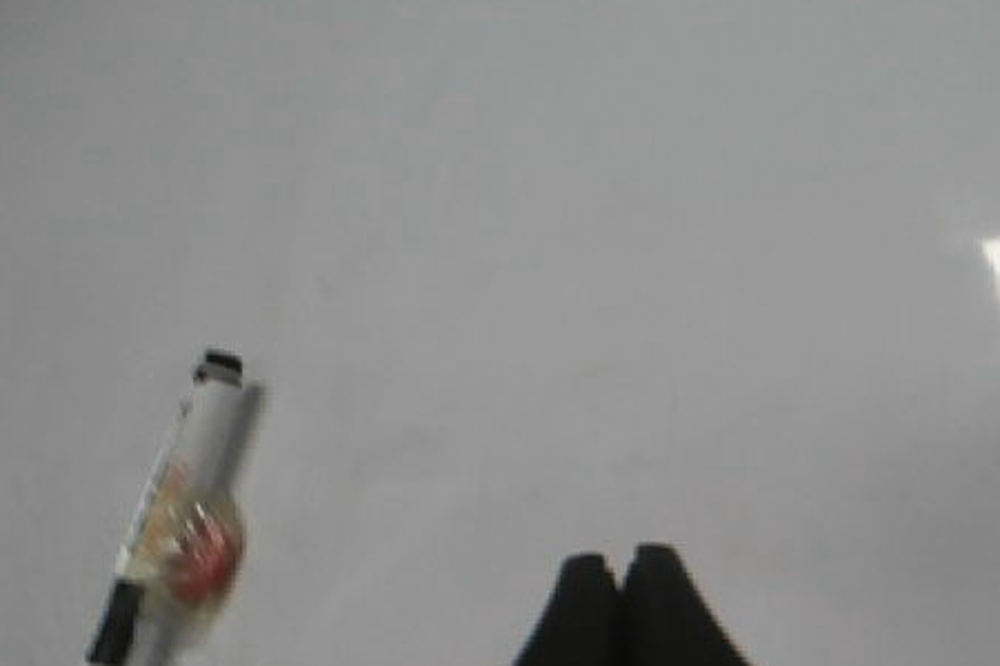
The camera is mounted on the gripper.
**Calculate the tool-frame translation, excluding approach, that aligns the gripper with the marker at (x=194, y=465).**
The gripper should go 14.6 centimeters left and 10.4 centimeters down.

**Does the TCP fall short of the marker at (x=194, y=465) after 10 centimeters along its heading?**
Yes

